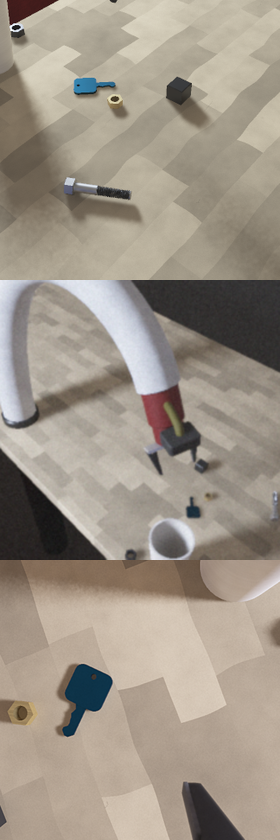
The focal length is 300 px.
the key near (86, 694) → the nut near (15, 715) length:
0.051 meters
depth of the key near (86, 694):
0.206 meters
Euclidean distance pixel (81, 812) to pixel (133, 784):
0.042 meters
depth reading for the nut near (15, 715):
0.206 meters
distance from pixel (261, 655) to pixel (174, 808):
0.119 meters
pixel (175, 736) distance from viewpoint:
0.206 meters
